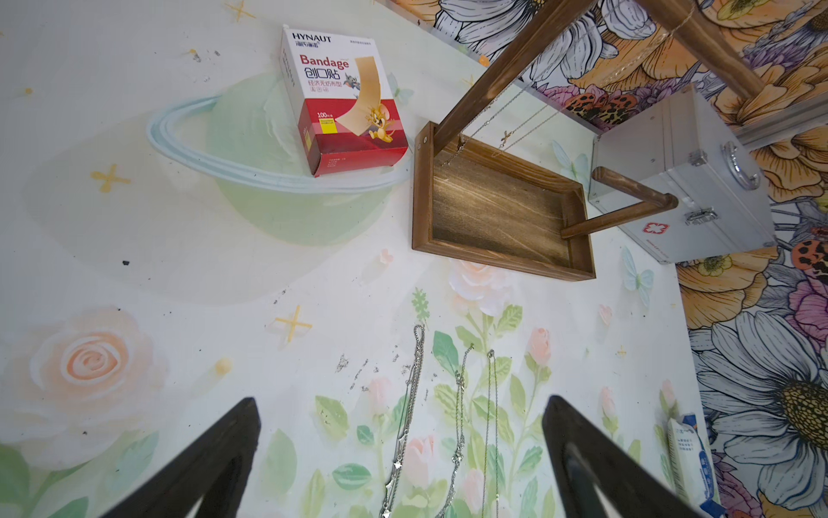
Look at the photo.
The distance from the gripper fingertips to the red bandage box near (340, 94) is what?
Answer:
30cm.
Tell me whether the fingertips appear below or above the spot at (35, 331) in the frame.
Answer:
Below.
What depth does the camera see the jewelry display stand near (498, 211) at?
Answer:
43cm.
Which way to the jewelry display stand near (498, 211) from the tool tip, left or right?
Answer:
Right.
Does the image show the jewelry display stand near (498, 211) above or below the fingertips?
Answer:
Above.
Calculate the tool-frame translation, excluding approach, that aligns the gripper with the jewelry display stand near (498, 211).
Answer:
14cm to the right; 6cm down.
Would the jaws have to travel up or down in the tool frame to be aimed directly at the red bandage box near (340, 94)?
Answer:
Up.
